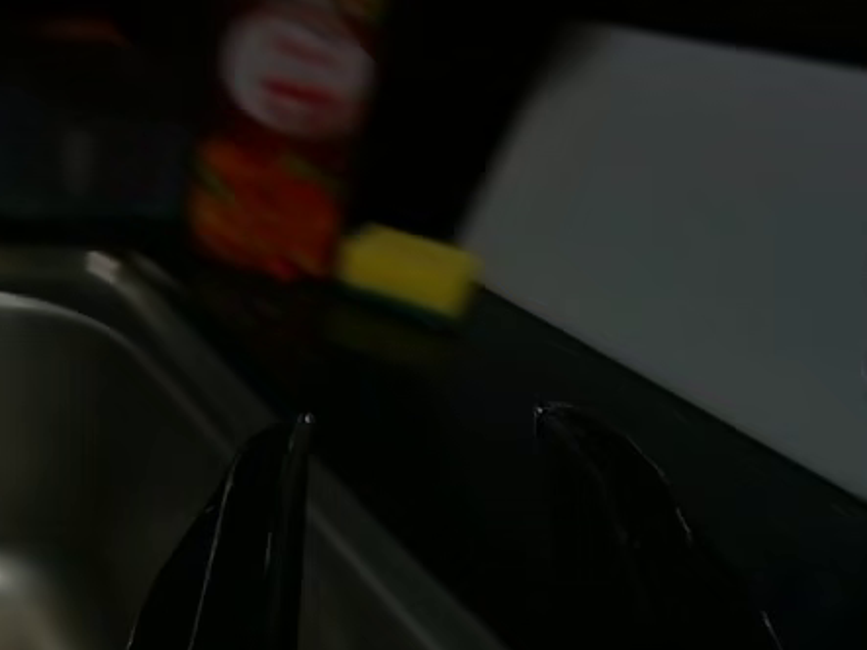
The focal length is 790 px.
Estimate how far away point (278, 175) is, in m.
0.442
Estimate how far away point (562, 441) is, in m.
0.099
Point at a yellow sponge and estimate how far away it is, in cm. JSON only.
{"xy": [423, 275], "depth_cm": 45.8}
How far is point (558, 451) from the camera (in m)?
0.099
